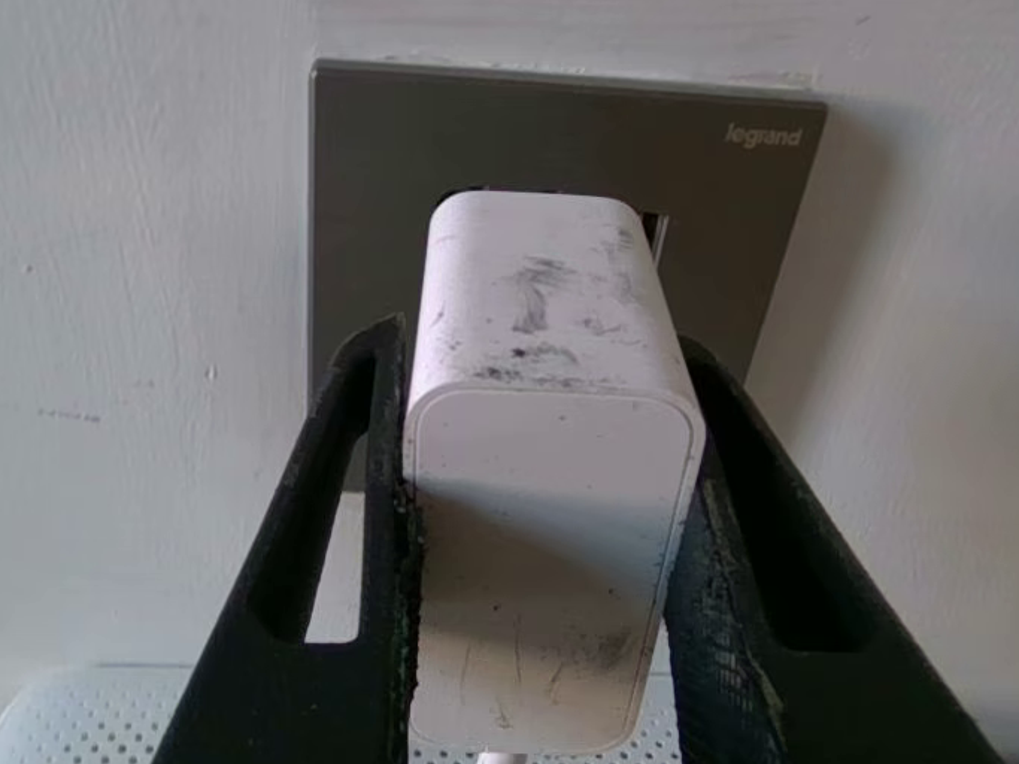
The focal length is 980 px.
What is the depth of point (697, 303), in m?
0.18
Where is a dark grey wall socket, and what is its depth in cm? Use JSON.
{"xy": [684, 149], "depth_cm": 16.7}
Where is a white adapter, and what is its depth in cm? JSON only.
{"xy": [557, 430], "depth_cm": 9.4}
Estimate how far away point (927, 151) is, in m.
0.17
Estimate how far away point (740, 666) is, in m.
0.08
